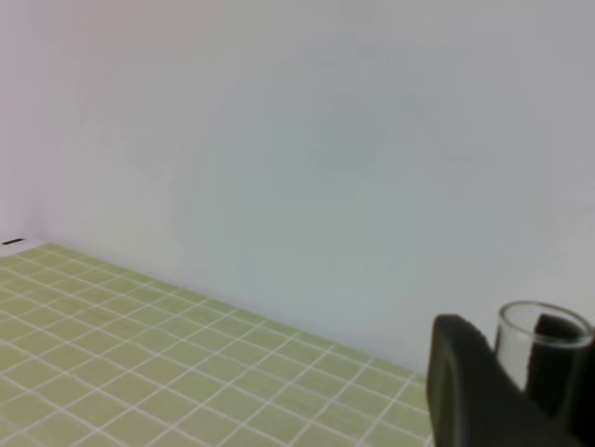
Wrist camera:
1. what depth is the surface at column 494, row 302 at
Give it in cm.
Somewhere near 54.7 centimetres.
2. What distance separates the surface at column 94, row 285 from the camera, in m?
It's about 0.751 metres away.
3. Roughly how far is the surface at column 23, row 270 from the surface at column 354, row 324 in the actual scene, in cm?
Around 46.7 centimetres.
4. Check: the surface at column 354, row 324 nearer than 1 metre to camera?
Yes
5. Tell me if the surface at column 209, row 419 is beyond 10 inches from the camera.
Yes
